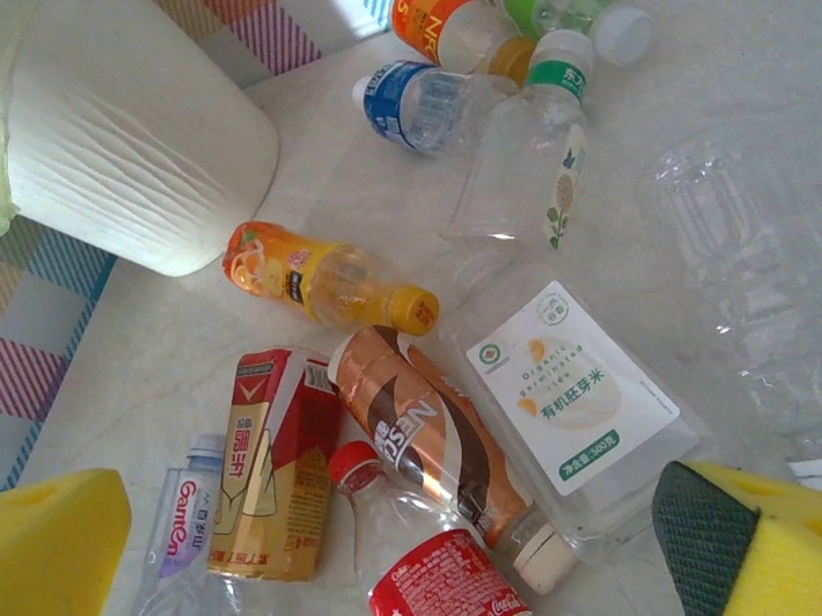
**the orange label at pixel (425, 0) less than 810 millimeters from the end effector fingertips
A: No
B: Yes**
B

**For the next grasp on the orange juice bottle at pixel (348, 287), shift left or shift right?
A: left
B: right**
A

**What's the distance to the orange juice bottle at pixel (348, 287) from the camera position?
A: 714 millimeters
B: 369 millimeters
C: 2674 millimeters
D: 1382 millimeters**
B

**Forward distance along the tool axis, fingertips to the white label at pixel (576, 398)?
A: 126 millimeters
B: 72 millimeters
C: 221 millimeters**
A

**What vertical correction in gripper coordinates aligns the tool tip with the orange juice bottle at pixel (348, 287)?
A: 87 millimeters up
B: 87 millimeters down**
B

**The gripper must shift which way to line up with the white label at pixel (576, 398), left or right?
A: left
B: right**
B

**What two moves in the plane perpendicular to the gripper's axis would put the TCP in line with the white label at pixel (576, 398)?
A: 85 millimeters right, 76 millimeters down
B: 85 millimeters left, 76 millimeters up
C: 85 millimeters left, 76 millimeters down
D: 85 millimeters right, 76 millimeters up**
A

